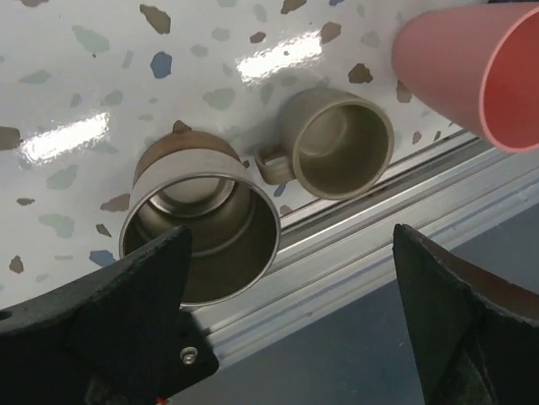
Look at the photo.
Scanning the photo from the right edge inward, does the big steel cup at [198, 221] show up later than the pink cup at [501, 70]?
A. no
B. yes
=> B
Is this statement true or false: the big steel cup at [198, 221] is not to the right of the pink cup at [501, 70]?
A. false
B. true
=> B
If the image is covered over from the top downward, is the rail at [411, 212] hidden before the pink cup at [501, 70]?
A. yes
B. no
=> B
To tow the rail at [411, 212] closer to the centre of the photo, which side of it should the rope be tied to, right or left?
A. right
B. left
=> B
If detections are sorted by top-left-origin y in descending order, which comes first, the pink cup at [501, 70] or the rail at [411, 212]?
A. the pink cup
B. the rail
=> B
